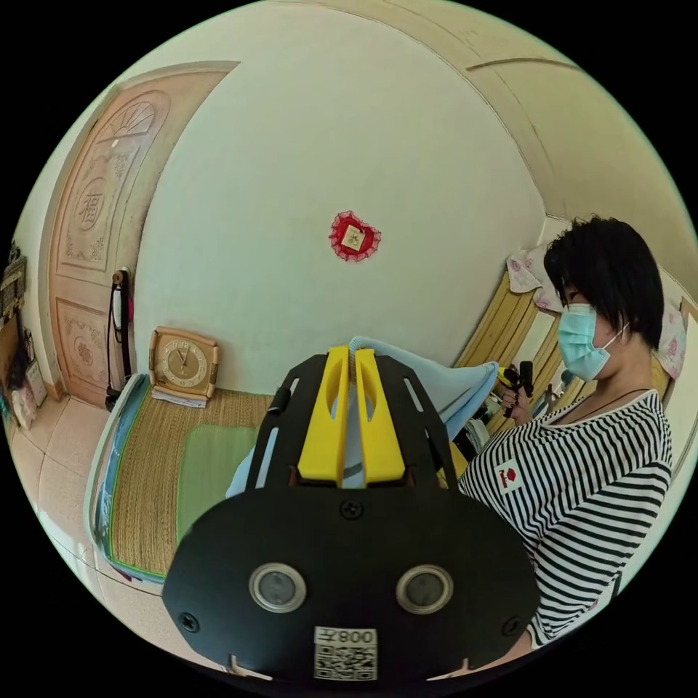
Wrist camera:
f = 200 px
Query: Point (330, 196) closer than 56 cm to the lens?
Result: No
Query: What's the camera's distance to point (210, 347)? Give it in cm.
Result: Roughly 96.2 cm
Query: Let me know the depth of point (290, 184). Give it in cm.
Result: Roughly 75.0 cm
